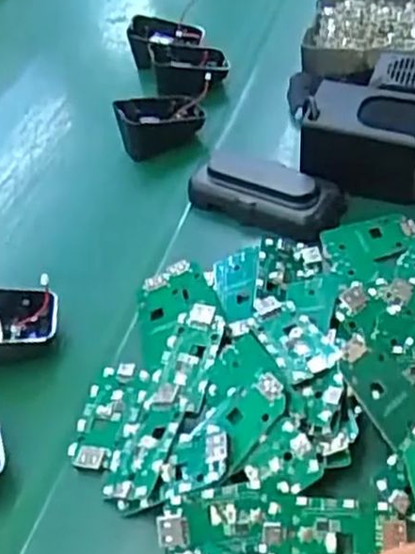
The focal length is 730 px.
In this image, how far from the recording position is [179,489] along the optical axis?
36.2 cm

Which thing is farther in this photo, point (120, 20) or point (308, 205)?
point (120, 20)

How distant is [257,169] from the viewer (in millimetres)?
507

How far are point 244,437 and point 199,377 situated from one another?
0.197 feet

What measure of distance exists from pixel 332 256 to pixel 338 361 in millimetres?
107

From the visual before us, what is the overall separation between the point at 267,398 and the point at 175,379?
0.228 feet

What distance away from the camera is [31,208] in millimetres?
577

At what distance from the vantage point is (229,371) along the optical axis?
1.297 ft

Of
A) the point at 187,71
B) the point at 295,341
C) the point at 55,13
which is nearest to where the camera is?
the point at 295,341

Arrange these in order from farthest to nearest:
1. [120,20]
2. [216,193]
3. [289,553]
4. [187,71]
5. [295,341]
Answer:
[120,20]
[187,71]
[216,193]
[295,341]
[289,553]

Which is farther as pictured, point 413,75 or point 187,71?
point 187,71

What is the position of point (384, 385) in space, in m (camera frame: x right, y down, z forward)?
(0.092, 0.056, 0.382)

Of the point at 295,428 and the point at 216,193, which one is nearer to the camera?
the point at 295,428

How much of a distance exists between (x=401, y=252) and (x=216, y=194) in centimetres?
13.4

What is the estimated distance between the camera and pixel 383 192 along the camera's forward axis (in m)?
0.508

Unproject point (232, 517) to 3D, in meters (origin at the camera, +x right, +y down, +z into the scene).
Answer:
(0.013, 0.112, 0.356)

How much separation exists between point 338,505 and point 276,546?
34mm

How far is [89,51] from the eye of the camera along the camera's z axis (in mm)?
1110

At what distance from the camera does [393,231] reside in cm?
47.7

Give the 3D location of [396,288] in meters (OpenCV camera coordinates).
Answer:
(0.113, 0.007, 0.431)

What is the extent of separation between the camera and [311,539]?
0.345 m

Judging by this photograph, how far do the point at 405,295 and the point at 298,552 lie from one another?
0.159 metres

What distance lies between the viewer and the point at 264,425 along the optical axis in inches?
14.31
